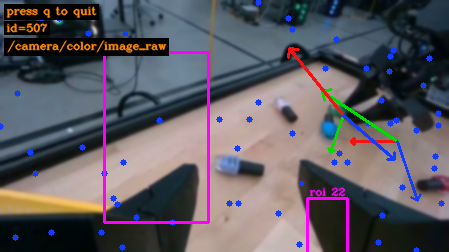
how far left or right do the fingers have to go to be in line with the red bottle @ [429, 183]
274 millimeters to the right

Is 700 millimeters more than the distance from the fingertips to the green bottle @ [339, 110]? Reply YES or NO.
YES

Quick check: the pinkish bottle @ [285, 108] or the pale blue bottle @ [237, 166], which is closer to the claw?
the pale blue bottle

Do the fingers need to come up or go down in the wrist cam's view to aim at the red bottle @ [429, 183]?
down

